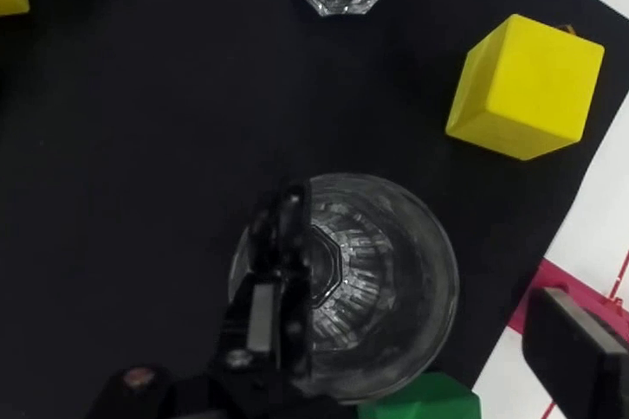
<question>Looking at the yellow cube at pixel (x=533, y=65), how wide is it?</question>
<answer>6.5 centimetres.</answer>
